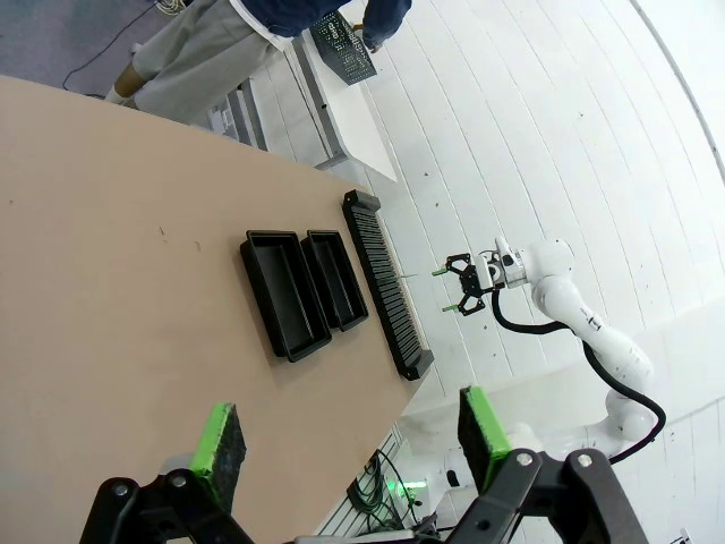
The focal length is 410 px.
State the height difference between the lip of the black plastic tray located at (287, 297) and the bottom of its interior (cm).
~2.7 centimeters

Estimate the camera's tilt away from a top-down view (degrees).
~70°

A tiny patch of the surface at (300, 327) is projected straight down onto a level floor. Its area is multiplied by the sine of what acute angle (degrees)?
~88°

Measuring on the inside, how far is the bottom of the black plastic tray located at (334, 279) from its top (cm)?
~2.3 centimeters

